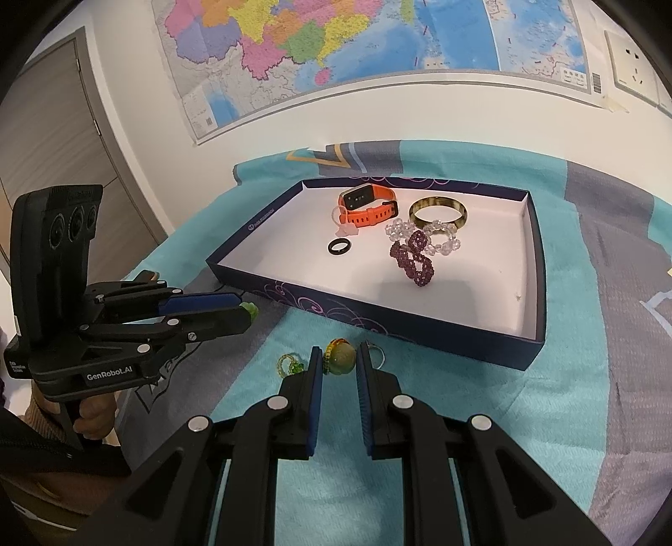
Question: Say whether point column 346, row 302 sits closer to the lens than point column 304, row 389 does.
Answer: No.

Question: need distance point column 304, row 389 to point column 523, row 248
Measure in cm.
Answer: Approximately 21.5 cm.

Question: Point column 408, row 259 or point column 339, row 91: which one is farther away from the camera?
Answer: Point column 339, row 91.

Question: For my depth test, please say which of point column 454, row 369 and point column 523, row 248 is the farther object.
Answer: Point column 523, row 248.

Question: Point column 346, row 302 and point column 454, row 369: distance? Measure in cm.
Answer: Approximately 7.9 cm.

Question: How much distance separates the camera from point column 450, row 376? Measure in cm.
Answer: Approximately 13.6 cm.

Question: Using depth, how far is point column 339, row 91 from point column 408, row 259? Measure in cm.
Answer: Approximately 33.3 cm.

